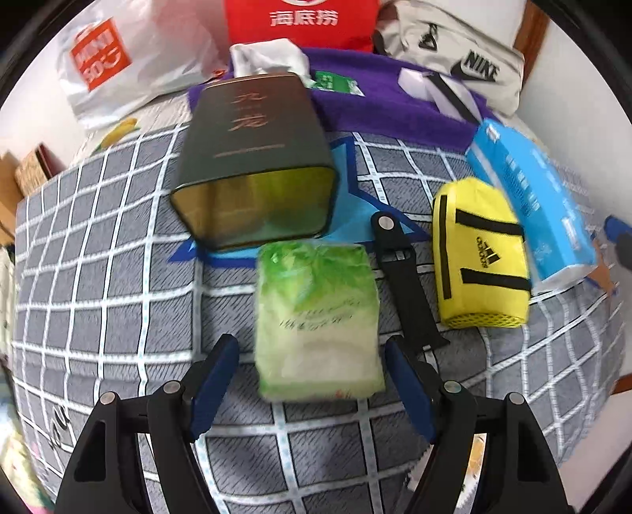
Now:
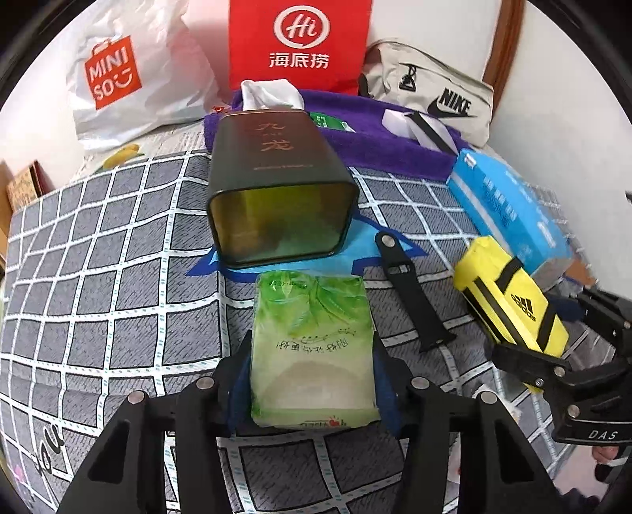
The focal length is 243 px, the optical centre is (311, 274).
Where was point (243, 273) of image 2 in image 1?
[222, 259]
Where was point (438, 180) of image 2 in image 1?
[456, 151]
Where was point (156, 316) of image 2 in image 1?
[141, 305]
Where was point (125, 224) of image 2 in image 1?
[116, 209]
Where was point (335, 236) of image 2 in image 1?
[320, 219]
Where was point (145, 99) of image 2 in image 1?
[136, 74]
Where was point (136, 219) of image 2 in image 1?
[126, 203]
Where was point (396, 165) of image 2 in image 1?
[407, 132]
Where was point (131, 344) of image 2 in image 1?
[120, 332]
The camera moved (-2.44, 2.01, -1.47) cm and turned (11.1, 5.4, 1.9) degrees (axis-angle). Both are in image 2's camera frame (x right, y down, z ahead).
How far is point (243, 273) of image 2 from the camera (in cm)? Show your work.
Match in image 1: (222, 259)
Lens distortion: small
With the camera's turn undone = (222, 259) rotated by (-11.1, -5.4, -1.9) degrees = (194, 310)
Disparity in x = 194 − 243 = -49 px
Pixels from centre = 194 − 311 = -117 px
Depth = (focal length × move right − pixels from centre × move ahead) / disparity = (243 × (-2.44) − (-117) × (-1.47)) / (-49) = (-592.92 − 171.99) / (-49) = -764.91 / (-49) = 15.6 cm
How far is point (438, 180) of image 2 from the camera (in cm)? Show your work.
Match in image 1: (456, 151)
Lens distortion: too large to triangulate
Depth ≈ 24.6 cm
